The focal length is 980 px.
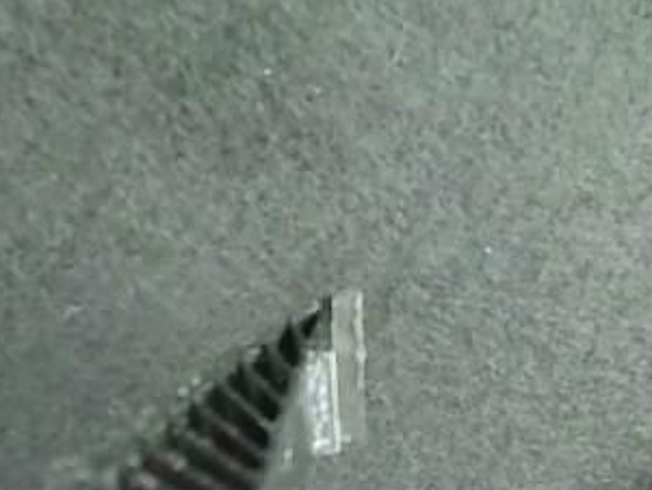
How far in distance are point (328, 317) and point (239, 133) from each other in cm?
3.5

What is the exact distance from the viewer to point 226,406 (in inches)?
4.16

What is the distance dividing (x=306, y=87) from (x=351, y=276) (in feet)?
0.095

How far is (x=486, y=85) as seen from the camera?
143mm

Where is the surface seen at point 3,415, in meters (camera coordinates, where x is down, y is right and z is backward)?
(0.024, -0.045, -0.146)

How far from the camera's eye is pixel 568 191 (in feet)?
0.488

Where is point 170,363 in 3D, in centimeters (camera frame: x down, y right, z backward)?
(1.7, -2.2, -14.8)

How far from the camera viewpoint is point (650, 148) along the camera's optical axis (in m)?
0.149

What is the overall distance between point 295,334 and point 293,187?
3.3 cm

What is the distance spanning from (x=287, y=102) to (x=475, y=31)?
2.9 cm

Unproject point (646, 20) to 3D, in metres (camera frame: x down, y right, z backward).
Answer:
(-0.034, 0.048, -0.143)

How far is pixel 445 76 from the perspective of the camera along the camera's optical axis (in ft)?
0.465

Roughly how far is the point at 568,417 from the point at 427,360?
0.086 ft

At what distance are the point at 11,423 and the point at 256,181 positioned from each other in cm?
4.8

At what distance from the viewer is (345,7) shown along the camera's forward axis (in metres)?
0.138

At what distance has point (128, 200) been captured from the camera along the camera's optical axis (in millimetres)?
141

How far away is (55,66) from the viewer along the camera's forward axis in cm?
13.5

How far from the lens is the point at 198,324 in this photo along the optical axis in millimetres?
147
